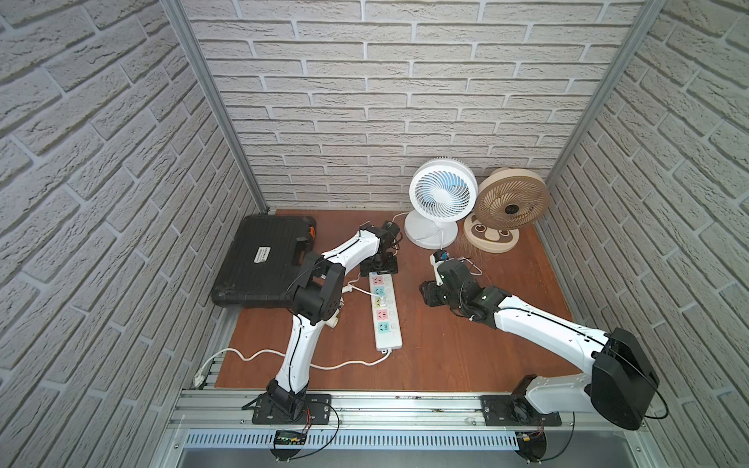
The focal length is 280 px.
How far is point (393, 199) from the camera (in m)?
1.23
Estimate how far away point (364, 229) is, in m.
0.75
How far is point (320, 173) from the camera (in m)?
1.13
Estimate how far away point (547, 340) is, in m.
0.50
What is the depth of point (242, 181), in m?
1.10
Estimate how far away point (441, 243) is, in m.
1.07
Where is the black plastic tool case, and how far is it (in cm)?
(266, 256), 98.2 cm
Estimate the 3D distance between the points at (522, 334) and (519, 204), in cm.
51.1
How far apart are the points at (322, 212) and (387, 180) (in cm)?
31.8
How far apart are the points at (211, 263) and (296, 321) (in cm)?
48.7
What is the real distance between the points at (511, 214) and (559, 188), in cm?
31.0
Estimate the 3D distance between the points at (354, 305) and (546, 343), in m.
0.59
